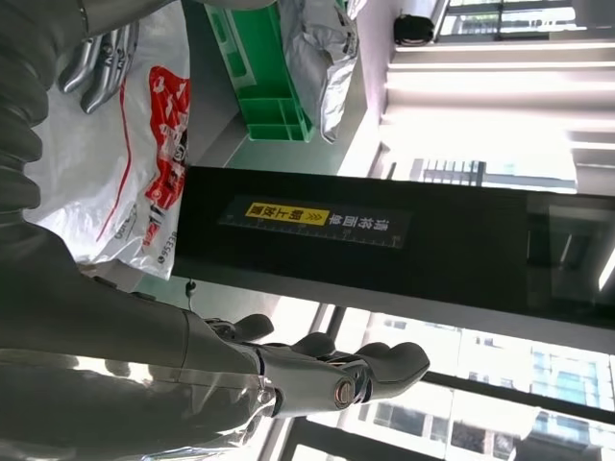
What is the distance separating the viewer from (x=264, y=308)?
2.746 feet

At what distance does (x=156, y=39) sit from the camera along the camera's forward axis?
1.178 ft

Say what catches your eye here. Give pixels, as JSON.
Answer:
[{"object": "delivery box", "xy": [263, 66]}, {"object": "package", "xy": [137, 144]}]

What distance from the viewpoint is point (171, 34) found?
36.7cm

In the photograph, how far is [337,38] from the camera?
51.1 cm

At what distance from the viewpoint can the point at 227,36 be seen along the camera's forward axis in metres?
0.580

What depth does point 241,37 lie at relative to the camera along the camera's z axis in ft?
1.894

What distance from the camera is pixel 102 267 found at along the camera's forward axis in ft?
1.382
